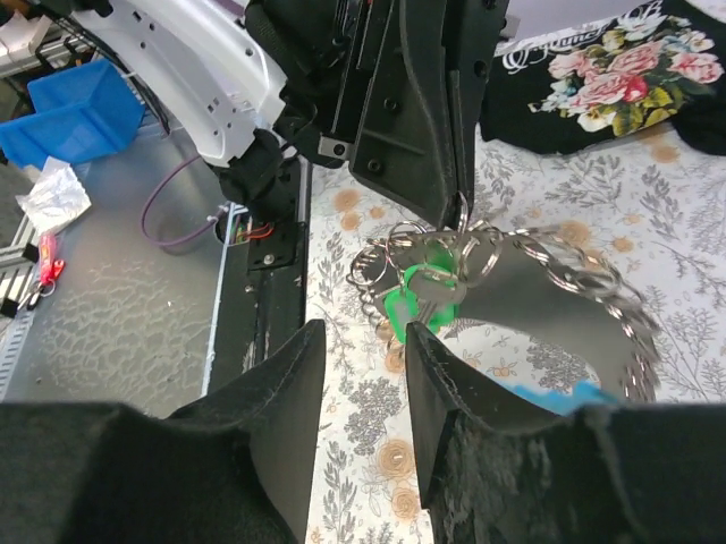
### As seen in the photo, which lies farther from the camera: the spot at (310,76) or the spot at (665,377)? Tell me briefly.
The spot at (665,377), by depth.

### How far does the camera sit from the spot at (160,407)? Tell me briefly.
That's 22.0 inches.

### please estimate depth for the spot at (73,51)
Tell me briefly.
Its depth is about 43.8 inches.

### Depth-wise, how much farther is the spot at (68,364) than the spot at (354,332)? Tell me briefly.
3.8 inches farther.

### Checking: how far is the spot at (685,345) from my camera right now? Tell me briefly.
Estimated at 17.2 inches.

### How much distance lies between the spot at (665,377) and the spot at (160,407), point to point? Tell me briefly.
Around 22.5 inches, point to point.

